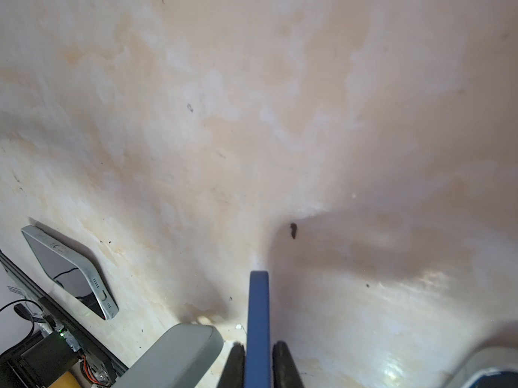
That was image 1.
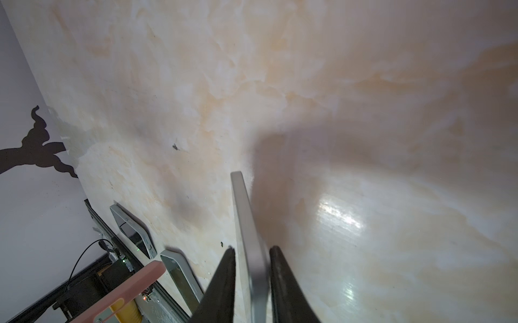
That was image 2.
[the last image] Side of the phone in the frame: left.
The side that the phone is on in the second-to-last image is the left.
